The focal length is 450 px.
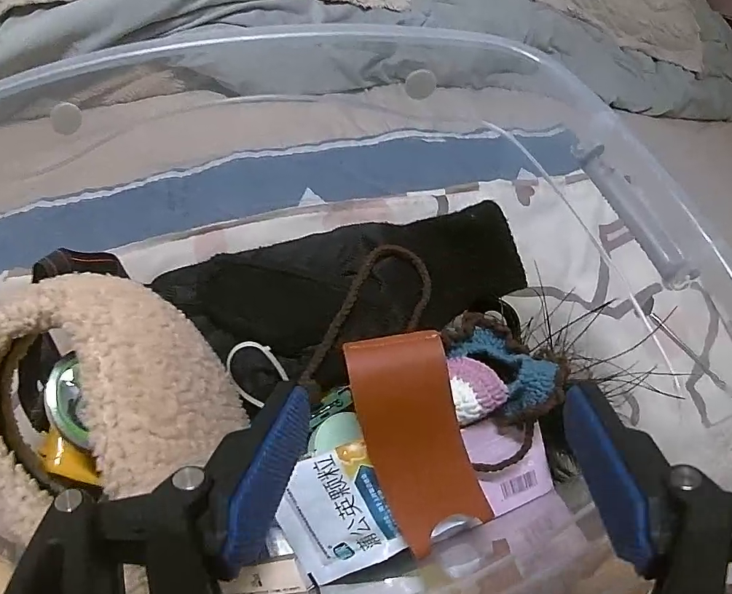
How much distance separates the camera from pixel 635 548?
2.32 inches

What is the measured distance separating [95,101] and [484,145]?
0.431m

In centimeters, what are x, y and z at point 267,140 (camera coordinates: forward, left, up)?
(46.1, 11.1, 16.8)

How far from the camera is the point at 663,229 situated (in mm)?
179

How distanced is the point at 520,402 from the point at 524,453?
0.028m

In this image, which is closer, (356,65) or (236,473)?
(236,473)

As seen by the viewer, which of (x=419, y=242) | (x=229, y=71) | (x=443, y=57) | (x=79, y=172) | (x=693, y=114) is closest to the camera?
(x=229, y=71)

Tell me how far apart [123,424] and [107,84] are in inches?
6.46

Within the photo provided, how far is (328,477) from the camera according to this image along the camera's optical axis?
0.669ft

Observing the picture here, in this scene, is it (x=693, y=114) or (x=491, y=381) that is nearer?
(x=491, y=381)

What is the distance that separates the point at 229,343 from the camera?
237 mm

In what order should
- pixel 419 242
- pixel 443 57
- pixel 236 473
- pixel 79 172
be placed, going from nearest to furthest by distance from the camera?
pixel 236 473, pixel 443 57, pixel 419 242, pixel 79 172

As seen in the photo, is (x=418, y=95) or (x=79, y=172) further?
(x=79, y=172)

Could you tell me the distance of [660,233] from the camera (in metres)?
0.181

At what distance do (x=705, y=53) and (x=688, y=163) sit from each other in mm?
362

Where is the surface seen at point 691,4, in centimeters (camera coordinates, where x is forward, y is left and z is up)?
(64.7, -71.4, 67.0)

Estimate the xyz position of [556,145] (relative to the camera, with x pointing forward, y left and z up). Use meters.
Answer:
(0.235, -0.111, 0.090)

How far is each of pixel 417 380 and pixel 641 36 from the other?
872 mm

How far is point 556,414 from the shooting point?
0.748 feet

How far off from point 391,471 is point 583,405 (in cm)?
12.2

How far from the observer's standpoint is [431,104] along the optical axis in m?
0.253

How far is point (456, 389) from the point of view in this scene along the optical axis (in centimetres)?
21.4

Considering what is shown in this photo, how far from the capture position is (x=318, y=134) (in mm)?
480
